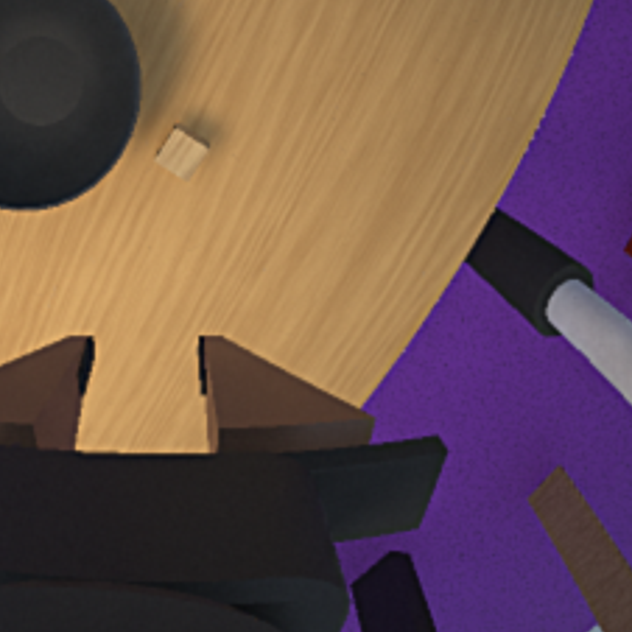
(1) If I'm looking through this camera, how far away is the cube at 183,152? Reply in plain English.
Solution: 0.365 m or so.
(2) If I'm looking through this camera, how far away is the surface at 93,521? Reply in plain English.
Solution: I'd estimate 0.061 m.
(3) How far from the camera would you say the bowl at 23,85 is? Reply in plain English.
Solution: Looks like 0.331 m.
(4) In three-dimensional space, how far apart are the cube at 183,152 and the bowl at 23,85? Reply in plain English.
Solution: Just about 0.144 m.
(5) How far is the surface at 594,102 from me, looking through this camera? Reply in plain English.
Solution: That's 1.171 m.
